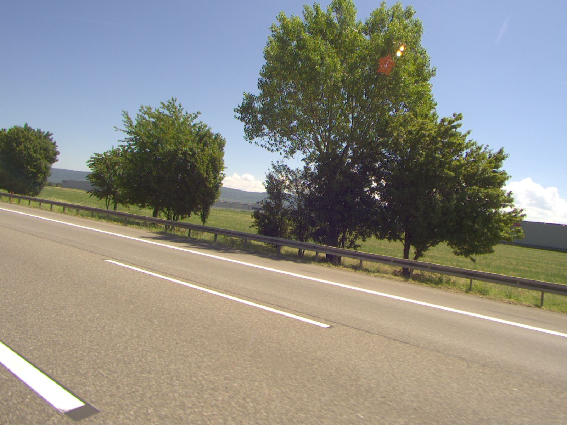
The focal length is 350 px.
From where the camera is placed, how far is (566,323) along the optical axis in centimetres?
784

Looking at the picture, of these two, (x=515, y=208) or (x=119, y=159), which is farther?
(x=119, y=159)

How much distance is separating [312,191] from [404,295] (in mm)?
10556

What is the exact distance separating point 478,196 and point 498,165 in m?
2.39

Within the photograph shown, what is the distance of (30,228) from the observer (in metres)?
14.0

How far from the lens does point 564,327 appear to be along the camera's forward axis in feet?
23.8

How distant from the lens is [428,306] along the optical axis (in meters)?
8.29

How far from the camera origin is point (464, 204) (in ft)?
52.9

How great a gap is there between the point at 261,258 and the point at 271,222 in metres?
7.74

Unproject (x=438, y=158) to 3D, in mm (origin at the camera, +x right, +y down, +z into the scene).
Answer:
(7123, -2395, 15624)

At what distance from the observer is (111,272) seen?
24.4 ft

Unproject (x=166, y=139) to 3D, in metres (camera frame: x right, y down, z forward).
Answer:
(-9.07, -5.48, 28.17)

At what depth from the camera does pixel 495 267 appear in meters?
35.2

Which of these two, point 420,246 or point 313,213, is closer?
point 420,246

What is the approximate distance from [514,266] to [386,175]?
31.4m

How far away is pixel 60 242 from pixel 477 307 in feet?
39.4

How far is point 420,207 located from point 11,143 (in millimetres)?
48055

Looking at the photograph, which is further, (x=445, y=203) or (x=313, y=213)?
(x=313, y=213)

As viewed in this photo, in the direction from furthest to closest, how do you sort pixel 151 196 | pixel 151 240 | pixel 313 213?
pixel 151 196, pixel 313 213, pixel 151 240

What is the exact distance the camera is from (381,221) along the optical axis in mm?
16972

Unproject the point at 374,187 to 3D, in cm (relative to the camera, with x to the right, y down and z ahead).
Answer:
(487, -128, 1851)

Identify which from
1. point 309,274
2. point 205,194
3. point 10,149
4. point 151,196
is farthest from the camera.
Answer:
point 10,149

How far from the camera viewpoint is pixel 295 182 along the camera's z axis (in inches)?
789
